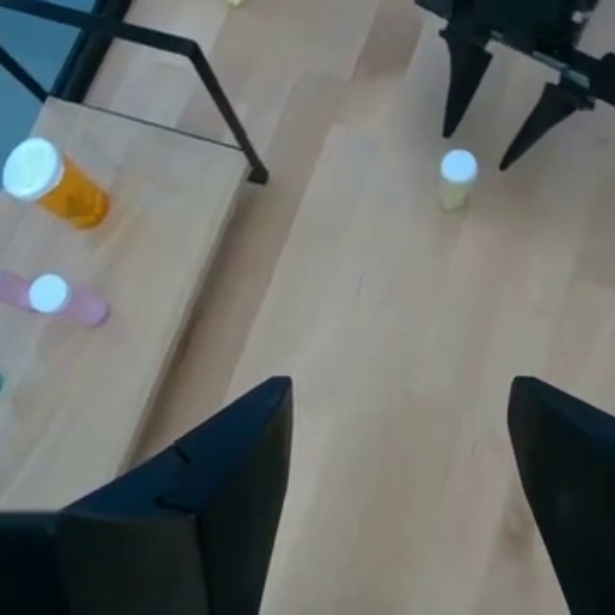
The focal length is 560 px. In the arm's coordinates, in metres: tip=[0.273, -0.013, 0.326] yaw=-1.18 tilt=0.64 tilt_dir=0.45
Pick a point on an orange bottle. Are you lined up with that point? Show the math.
Orange bottle: pixel (55, 185)
Going straight down, the gripper lands at: (380, 461)
Offset right in the image: about -0.225 m
Offset up in the image: about 0.183 m
Image right, in the arm's axes = (cos(yaw), sin(yaw)) = (cos(-1.18), sin(-1.18)) = (0.381, -0.925)
Image up, in the arm's axes = (-sin(yaw), cos(yaw)) = (0.925, 0.381)
Move = offset right * image right + offset up * image up = -0.225 * (0.381, -0.925) + 0.183 * (0.925, 0.381) = (0.084, 0.278) m
Target = tip + move = (0.273, -0.013) + (0.084, 0.278) = (0.357, 0.265) m
Length of the move = sqrt(0.084^2 + 0.278^2) = 0.290 m
Lined up (within 0.02 m)? 0.290 >= 0.02, so no
